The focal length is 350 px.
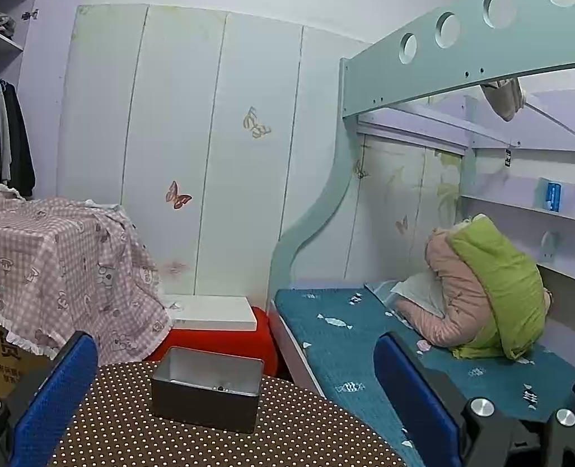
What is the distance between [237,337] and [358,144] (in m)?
1.131

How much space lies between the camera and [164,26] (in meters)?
1.397

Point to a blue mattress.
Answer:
(374, 337)

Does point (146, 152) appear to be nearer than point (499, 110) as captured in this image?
No

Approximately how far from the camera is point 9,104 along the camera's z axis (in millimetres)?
1046

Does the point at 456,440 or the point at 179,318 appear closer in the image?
the point at 456,440

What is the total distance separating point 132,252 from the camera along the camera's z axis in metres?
1.295

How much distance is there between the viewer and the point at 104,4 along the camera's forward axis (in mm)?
1280

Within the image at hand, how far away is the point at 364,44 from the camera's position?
1.671 metres

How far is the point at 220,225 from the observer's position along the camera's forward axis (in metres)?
1.664

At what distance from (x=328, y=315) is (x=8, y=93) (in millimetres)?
1754

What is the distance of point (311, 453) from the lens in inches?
14.97

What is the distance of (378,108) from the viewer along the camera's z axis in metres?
1.329

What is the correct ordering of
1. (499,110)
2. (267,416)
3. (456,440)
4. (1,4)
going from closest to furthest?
(456,440) → (267,416) → (499,110) → (1,4)

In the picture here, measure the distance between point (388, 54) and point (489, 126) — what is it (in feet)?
3.261

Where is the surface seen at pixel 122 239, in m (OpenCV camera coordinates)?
(-0.635, 0.022, 1.235)

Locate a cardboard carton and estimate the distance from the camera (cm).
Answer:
[3, 354], 81.5 cm

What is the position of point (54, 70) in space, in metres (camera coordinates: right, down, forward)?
(-1.070, -0.794, 1.231)

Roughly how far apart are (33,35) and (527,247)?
2656 mm
